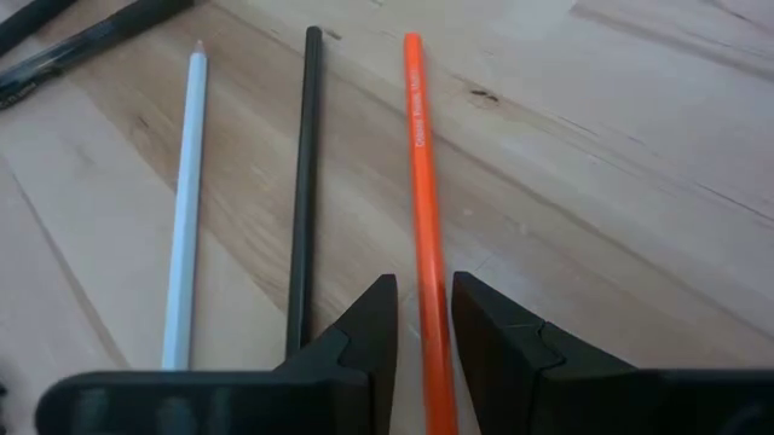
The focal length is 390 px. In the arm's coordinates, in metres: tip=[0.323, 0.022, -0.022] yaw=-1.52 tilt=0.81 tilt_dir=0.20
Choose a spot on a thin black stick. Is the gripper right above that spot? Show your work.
Thin black stick: pixel (302, 266)
Where the gripper would land: (426, 287)
Gap right in the image ≈ -0.038 m
Gap up in the image ≈ 0.009 m
Image right, in the arm's axes = (cos(yaw), sin(yaw)) = (cos(-1.52), sin(-1.52)) = (0.051, -0.999)
Image up, in the arm's axes = (-sin(yaw), cos(yaw)) = (0.999, 0.051)
Move = gap right × image right + gap up × image up = -0.038 × (0.051, -0.999) + 0.009 × (0.999, 0.051) = (0.007, 0.038) m
Target = tip + move = (0.323, 0.022) + (0.007, 0.038) = (0.330, 0.060) m
Length of the move = √(0.007² + 0.038²) = 0.039 m
Lined up (within 0.02 m)? 0.039 ≥ 0.02, so no
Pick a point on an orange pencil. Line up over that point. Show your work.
Orange pencil: pixel (437, 349)
Where the gripper would land: (426, 287)
Gap right in the image ≈ 0.002 m
Gap up in the image ≈ -0.017 m
Image right, in the arm's axes = (cos(yaw), sin(yaw)) = (cos(-1.52), sin(-1.52)) = (0.051, -0.999)
Image up, in the arm's axes = (-sin(yaw), cos(yaw)) = (0.999, 0.051)
Move = gap right × image right + gap up × image up = 0.002 × (0.051, -0.999) + (-0.017) × (0.999, 0.051) = (-0.017, -0.003) m
Target = tip + move = (0.323, 0.022) + (-0.017, -0.003) = (0.306, 0.019) m
Length of the move = √((-0.017)² + (-0.003)²) = 0.017 m
Lined up before the move (within 0.02 m)? 0.017 < 0.02, so yes
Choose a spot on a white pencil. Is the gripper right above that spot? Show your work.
White pencil: pixel (186, 206)
Where the gripper would land: (426, 287)
Gap right in the image ≈ -0.083 m
Gap up in the image ≈ 0.033 m
Image right, in the arm's axes = (cos(yaw), sin(yaw)) = (cos(-1.52), sin(-1.52)) = (0.051, -0.999)
Image up, in the arm's axes = (-sin(yaw), cos(yaw)) = (0.999, 0.051)
Move = gap right × image right + gap up × image up = -0.083 × (0.051, -0.999) + 0.033 × (0.999, 0.051) = (0.029, 0.085) m
Target = tip + move = (0.323, 0.022) + (0.029, 0.085) = (0.352, 0.107) m
Length of the move = √(0.029² + 0.085²) = 0.090 m
Lined up (within 0.02 m)? 0.090 ≥ 0.02, so no
